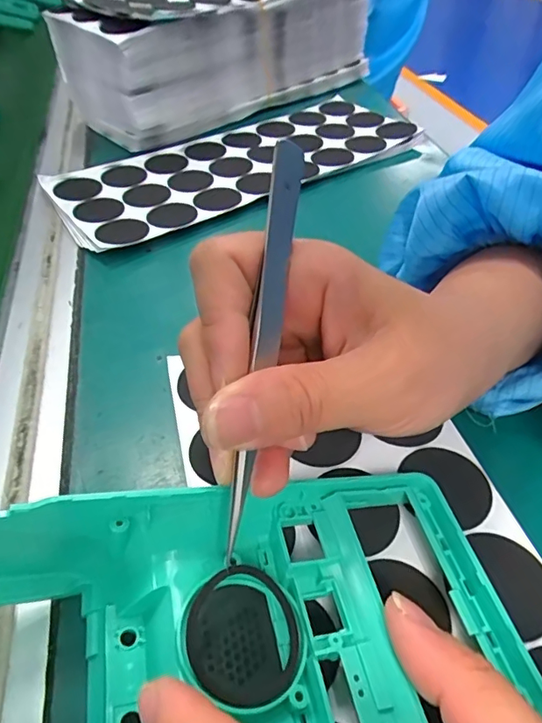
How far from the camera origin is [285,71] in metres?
0.50

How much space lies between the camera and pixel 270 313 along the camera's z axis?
0.14 meters

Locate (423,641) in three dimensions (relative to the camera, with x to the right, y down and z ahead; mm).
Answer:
(40, 73, 135)

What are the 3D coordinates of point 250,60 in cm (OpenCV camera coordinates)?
(-1.9, -27.8, 46.0)

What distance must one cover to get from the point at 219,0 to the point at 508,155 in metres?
0.30

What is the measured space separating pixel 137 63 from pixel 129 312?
0.22 metres

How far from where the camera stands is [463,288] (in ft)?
0.65

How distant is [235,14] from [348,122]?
0.13 meters

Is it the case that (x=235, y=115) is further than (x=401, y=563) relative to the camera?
Yes

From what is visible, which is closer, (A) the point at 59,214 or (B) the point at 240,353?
(B) the point at 240,353

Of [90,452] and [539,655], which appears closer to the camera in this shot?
[539,655]

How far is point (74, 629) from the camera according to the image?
0.17 meters

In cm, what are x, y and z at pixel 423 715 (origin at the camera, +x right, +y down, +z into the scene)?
(3.9, 9.1, 13.3)

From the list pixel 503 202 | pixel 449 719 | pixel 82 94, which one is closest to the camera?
pixel 449 719

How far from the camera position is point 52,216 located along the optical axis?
352mm

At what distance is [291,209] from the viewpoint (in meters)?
0.15

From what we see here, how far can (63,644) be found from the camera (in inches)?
6.54

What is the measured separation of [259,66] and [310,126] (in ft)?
0.26

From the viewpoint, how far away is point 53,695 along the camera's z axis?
15.8 cm

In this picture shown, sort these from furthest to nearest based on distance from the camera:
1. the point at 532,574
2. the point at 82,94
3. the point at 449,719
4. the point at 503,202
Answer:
the point at 82,94
the point at 503,202
the point at 532,574
the point at 449,719

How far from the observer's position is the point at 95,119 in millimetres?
455

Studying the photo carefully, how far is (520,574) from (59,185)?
378 millimetres

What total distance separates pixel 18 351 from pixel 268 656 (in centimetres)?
19.5
